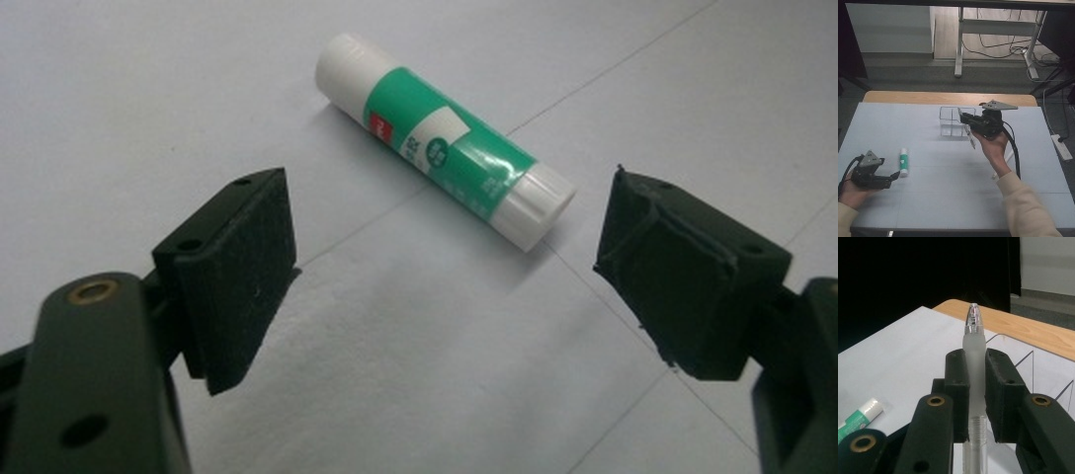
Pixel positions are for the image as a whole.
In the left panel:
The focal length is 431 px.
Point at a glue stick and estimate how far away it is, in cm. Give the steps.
Position in the image: (445, 141)
Edges: (417, 167), (459, 107)
Span in pixels = √((459 − 417)² + (167 − 107)²) = 73 px
Actual span ≈ 2.3 cm
Depth = focal length × actual span / span in pixels = 431 × 2.3 / 73 = 13.6 cm
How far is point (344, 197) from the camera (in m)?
0.15
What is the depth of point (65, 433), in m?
0.05
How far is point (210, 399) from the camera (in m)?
0.12
